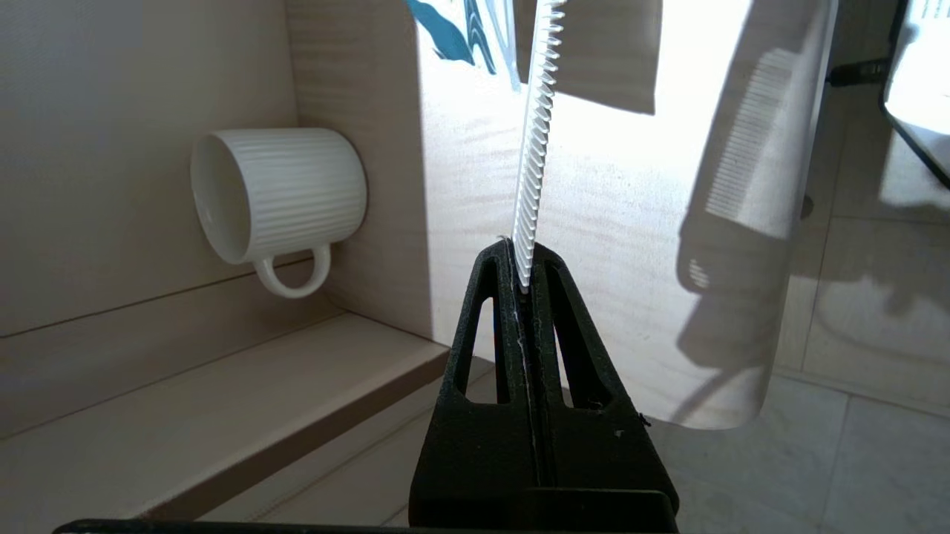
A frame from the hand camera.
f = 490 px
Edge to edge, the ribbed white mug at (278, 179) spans 121 millimeters.
